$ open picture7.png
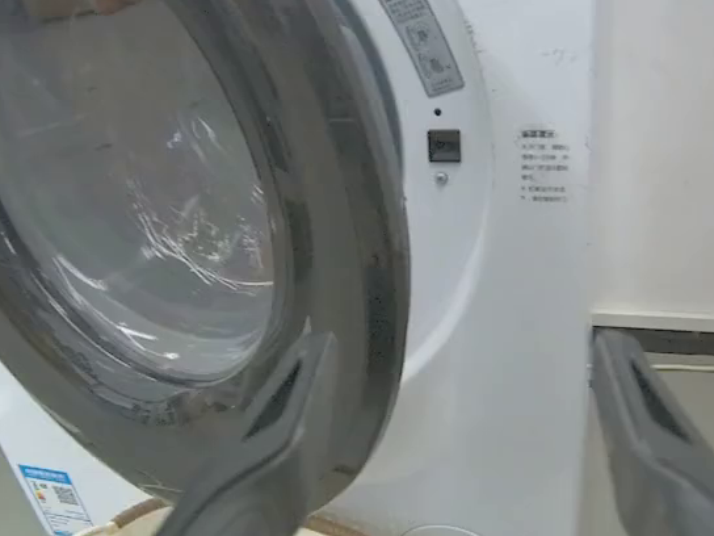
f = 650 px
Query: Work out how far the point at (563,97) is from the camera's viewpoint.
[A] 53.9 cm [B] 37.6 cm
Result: [B] 37.6 cm
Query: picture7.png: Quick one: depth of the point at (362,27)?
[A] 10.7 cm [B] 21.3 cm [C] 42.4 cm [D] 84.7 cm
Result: [C] 42.4 cm
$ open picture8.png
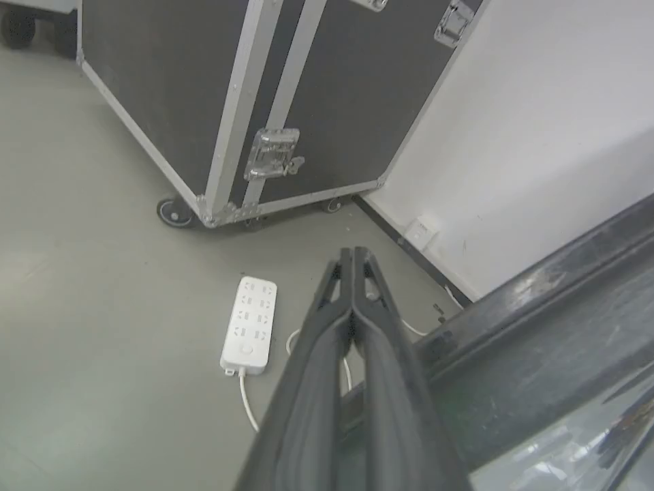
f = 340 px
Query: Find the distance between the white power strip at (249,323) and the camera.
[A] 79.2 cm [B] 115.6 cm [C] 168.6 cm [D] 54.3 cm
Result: [A] 79.2 cm
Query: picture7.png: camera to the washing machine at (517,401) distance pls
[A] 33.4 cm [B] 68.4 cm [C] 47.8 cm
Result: [C] 47.8 cm
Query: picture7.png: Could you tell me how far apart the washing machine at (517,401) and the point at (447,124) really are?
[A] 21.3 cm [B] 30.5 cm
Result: [A] 21.3 cm
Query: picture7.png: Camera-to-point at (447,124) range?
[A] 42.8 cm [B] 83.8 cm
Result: [A] 42.8 cm
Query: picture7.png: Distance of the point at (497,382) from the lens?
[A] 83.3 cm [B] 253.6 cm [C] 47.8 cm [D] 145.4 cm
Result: [C] 47.8 cm
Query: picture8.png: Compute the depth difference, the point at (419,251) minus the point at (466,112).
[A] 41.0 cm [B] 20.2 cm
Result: [B] 20.2 cm
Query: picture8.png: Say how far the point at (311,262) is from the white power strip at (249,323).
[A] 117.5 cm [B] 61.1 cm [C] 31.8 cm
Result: [C] 31.8 cm
